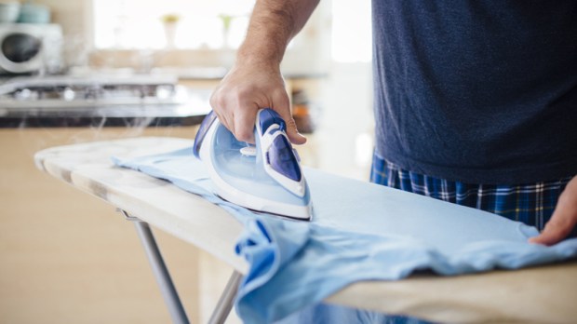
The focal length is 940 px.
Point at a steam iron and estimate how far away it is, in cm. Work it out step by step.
Position in the image: (255, 167)
Endpoints: (200, 125), (311, 209)
Size in the image = sqrt((311 - 200)^2 + (209 - 125)^2) = 139 px
Real size ≈ 22.0 cm
Depth = focal length * real size / size in the image = 940 * 22.0 / 139 = 148.8 cm
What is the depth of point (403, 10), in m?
1.669
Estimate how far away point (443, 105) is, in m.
1.644
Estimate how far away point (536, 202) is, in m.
1.632
